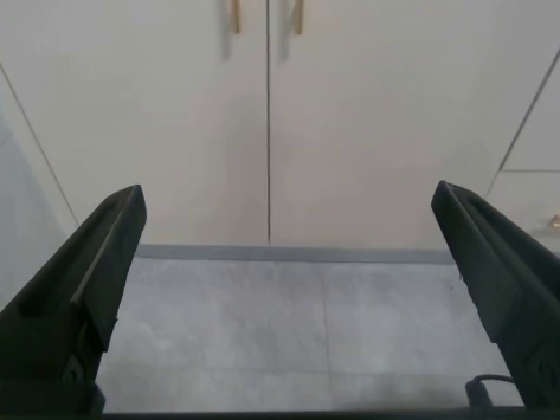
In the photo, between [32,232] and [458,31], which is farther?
[32,232]

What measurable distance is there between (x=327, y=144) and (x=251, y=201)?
0.182m

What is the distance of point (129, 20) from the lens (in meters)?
0.500

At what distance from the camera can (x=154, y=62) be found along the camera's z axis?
0.539 m

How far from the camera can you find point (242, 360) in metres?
0.750

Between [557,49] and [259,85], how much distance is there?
0.405 m

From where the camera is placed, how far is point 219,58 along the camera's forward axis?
534mm

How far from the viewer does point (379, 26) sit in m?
0.508

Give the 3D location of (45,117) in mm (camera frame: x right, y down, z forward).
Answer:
(-375, -148, 600)

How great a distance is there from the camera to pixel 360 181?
0.691 m

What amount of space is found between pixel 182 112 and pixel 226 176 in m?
0.139

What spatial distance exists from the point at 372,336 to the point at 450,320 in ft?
0.574

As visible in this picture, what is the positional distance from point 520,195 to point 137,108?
67.9 centimetres

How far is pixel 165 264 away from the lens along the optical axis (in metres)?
0.910

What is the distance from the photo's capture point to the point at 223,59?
1.757 ft

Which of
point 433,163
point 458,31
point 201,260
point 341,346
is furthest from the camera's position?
point 201,260

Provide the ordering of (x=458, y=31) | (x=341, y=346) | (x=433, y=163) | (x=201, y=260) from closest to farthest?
(x=458, y=31), (x=433, y=163), (x=341, y=346), (x=201, y=260)

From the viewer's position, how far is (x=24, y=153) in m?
0.648

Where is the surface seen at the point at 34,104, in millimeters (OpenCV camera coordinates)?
(-383, -165, 585)

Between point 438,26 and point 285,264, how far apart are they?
1.917ft

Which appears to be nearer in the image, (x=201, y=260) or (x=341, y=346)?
(x=341, y=346)

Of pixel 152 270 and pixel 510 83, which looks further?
pixel 152 270

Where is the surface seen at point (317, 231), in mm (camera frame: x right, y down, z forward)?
(75, 43, 781)
